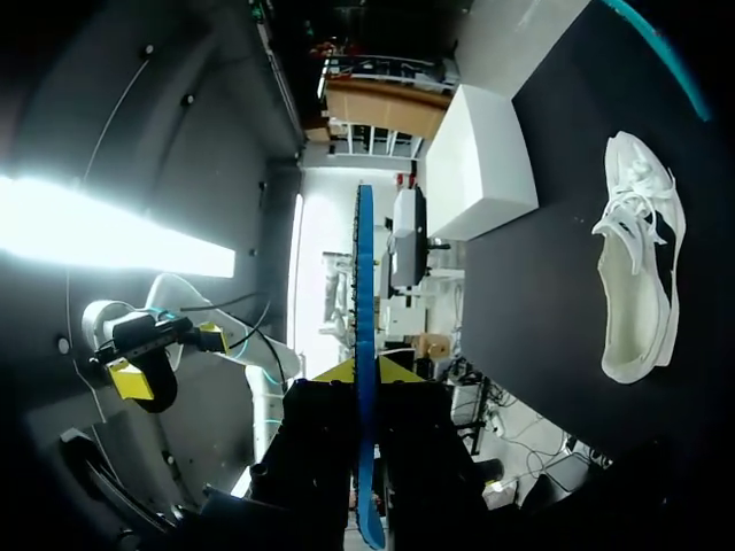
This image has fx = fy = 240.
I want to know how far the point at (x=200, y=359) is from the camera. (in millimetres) 2285
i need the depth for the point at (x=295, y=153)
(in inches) 184.2
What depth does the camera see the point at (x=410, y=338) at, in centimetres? 436.0
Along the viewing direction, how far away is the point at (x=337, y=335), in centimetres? 154.2
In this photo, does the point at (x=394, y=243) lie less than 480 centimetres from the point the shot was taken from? yes
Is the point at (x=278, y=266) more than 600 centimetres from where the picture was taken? no
